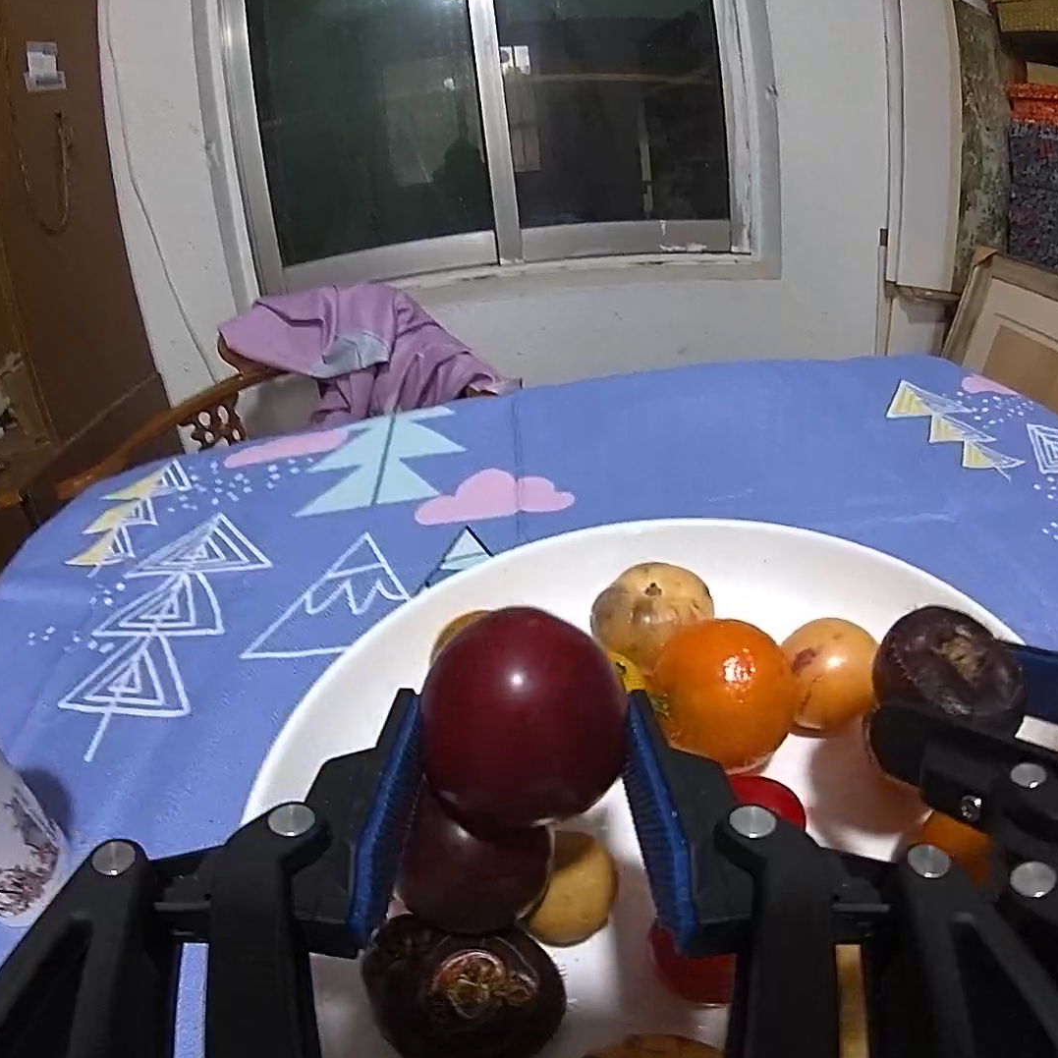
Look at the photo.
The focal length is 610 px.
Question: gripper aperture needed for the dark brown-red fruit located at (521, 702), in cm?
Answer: Approx. 3.6 centimeters

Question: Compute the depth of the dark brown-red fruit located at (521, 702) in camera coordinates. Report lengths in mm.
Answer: Approx. 96 millimeters

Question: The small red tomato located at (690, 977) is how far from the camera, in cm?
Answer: Approx. 10.5 centimeters

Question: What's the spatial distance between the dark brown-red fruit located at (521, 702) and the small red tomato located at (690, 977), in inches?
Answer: Approx. 3.0 inches

